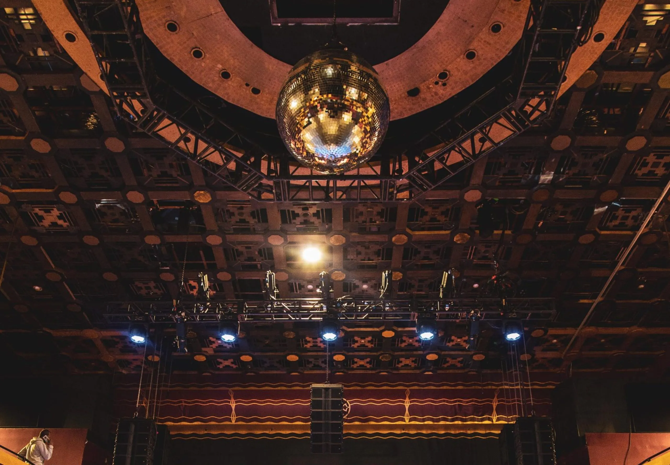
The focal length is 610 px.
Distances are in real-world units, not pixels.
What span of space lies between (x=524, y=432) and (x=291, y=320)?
4157 mm

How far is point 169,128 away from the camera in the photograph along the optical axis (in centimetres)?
677

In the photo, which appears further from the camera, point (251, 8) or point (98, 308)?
point (98, 308)

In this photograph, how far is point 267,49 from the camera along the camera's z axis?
626 cm

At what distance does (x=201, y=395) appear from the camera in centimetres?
1136

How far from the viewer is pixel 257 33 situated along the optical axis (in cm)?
614

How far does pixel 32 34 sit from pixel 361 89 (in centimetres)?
401

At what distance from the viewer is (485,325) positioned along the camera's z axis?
33.7ft

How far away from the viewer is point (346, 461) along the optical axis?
1097cm

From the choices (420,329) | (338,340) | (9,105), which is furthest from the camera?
(338,340)

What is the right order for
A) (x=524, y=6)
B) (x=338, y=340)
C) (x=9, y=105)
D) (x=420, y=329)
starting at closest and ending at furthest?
1. (x=524, y=6)
2. (x=9, y=105)
3. (x=420, y=329)
4. (x=338, y=340)

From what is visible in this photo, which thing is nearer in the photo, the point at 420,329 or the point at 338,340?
the point at 420,329

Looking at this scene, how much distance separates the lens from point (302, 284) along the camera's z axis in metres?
9.54

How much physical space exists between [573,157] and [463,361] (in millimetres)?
4919

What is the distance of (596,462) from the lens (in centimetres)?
961

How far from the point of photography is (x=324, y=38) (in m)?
6.18

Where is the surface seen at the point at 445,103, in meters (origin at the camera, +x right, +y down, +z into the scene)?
(1.21, -1.41, 6.68)

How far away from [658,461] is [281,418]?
20.2 ft

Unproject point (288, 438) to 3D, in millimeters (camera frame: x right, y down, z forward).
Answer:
(-857, 3766, 11133)

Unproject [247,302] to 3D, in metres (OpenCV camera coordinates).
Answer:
(-1.29, 1.04, 9.05)

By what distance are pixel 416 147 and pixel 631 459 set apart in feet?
21.6

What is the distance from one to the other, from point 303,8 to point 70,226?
15.7ft

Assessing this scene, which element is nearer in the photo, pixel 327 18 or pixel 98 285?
pixel 327 18
